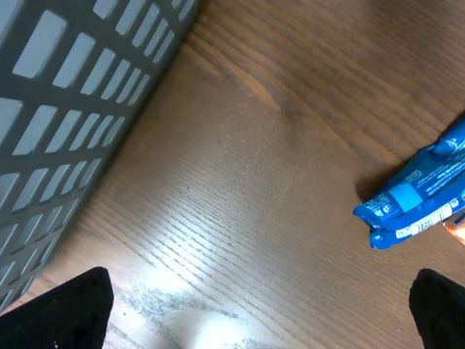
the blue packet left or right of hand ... right
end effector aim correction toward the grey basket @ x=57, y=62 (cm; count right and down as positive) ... (-8.5, -5.7)
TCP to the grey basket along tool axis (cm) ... 6.9
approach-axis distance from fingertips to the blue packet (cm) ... 16.0
